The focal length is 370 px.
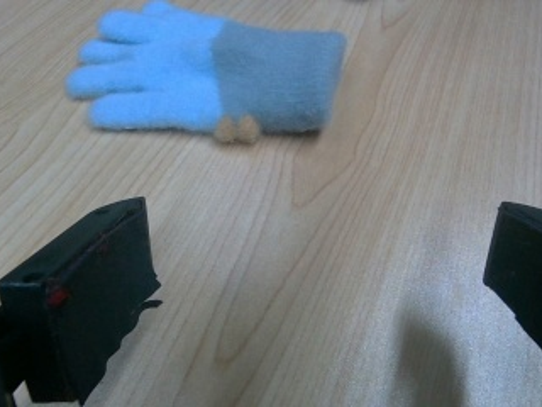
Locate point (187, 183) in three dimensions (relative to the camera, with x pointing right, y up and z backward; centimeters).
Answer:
(-3.2, 0.8, -14.4)

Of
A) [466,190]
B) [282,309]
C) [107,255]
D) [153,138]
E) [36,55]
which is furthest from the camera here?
[36,55]

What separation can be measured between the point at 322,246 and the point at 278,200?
2.5 cm

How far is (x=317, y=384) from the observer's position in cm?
10.1

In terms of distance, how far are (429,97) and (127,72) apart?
0.14m

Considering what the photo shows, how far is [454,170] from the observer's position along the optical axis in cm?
14.2

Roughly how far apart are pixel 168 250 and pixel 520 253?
0.10m

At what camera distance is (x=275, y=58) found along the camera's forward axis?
15.8 centimetres

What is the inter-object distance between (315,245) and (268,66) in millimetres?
80

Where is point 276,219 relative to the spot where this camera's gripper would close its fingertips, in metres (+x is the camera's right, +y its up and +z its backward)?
(-0.012, 0.002, -0.020)

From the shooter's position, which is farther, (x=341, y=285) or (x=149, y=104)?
(x=149, y=104)

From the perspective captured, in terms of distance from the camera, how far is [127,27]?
0.19 meters

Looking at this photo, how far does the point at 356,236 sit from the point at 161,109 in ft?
0.32

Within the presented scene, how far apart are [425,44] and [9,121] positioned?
0.21 metres

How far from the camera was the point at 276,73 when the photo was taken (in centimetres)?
15.3

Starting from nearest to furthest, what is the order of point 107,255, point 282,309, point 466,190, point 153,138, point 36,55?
point 107,255 → point 282,309 → point 466,190 → point 153,138 → point 36,55

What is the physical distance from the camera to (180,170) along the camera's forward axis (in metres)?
0.15

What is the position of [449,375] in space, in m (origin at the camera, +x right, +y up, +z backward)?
(0.050, -0.048, -0.100)

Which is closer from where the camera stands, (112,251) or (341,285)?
(112,251)

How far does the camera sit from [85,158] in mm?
155

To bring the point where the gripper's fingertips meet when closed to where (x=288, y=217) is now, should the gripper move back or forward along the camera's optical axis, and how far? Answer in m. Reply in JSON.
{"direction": "forward", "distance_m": 0.020}

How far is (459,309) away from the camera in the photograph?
11.1cm

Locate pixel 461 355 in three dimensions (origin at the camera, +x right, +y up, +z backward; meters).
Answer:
(0.055, -0.044, -0.103)

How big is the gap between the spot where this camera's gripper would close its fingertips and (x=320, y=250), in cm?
1.5

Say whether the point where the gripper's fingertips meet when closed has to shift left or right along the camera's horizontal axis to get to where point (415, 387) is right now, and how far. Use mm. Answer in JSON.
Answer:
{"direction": "right", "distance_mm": 26}

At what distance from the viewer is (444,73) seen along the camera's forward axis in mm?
176

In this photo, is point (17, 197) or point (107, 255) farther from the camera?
point (17, 197)
